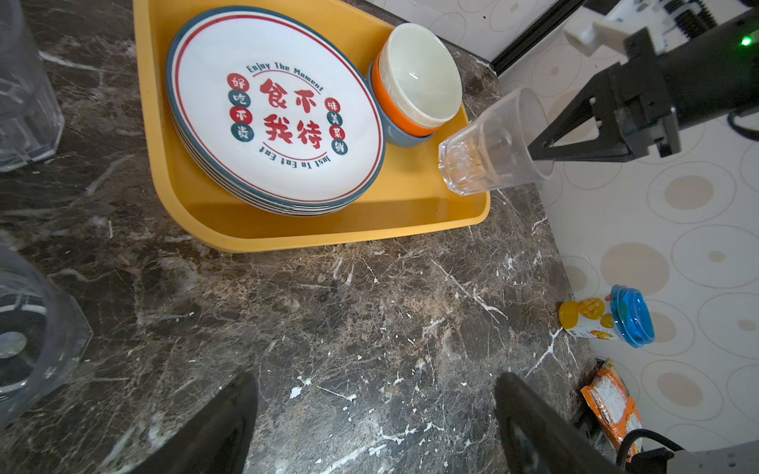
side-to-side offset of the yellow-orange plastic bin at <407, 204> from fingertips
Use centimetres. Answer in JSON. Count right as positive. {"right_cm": 4.6}
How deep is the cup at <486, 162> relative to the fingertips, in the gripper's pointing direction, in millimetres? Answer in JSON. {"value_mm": 196}
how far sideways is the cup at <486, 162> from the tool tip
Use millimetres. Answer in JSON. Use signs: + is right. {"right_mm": 109}
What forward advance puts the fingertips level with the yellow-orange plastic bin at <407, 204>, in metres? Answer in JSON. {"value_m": 0.281}
